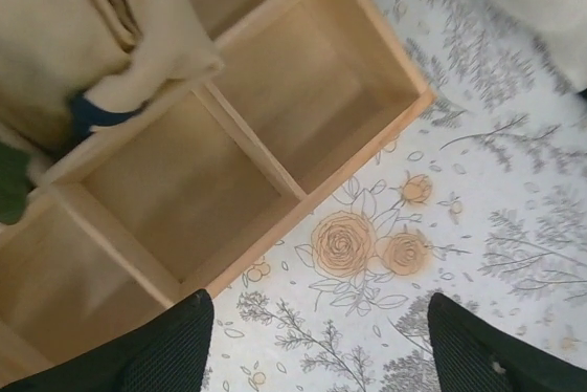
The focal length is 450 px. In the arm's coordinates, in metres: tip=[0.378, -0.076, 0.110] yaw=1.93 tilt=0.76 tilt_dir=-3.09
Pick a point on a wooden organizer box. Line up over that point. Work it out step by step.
Wooden organizer box: at (171, 199)
Spot straight below the gripper: (270, 247)
Offset right in the image ≈ -0.052 m
Offset up in the image ≈ 0.028 m
Image right, in the arm's axes = (cos(yaw), sin(yaw)) = (cos(1.93), sin(1.93)) = (-0.352, 0.936)
Image up, in the arm's axes = (-sin(yaw), cos(yaw)) = (-0.936, -0.352)
Move = offset right × image right + offset up × image up = -0.052 × (-0.352, 0.936) + 0.028 × (-0.936, -0.352) = (-0.008, -0.059) m
Goal = tip + move = (0.378, -0.076) + (-0.008, -0.059) = (0.370, -0.135) m
Length of the move = √((-0.008)² + (-0.059)²) = 0.060 m
Lined up already (within 0.02 m)? 0.060 ≥ 0.02, so no
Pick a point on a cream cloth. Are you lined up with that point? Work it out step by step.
Cream cloth: at (44, 44)
Spot straight below the gripper: (270, 247)
Offset right in the image ≈ -0.087 m
Offset up in the image ≈ 0.085 m
Image right, in the arm's axes = (cos(yaw), sin(yaw)) = (cos(1.93), sin(1.93)) = (-0.352, 0.936)
Image up, in the arm's axes = (-sin(yaw), cos(yaw)) = (-0.936, -0.352)
Move = offset right × image right + offset up × image up = -0.087 × (-0.352, 0.936) + 0.085 × (-0.936, -0.352) = (-0.049, -0.111) m
Goal = tip + move = (0.378, -0.076) + (-0.049, -0.111) = (0.329, -0.187) m
Length of the move = √((-0.049)² + (-0.111)²) = 0.121 m
Lined up (within 0.02 m)? 0.121 ≥ 0.02, so no
